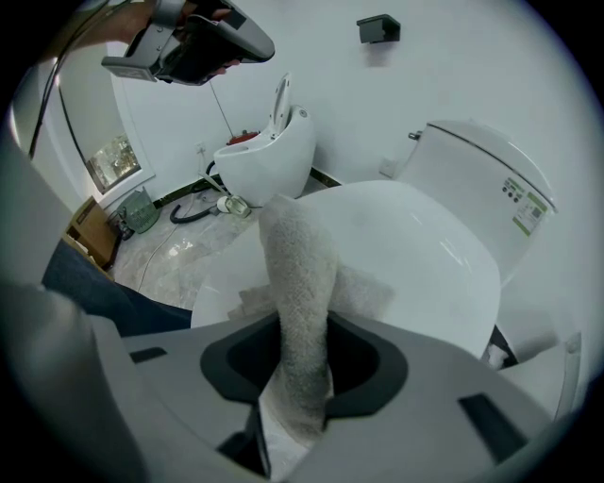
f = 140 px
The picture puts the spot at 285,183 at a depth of 88 cm.
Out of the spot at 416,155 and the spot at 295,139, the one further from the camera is the spot at 295,139.
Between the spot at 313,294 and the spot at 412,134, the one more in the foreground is the spot at 313,294.
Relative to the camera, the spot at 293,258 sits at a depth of 10 cm.
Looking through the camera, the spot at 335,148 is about 90 cm away.
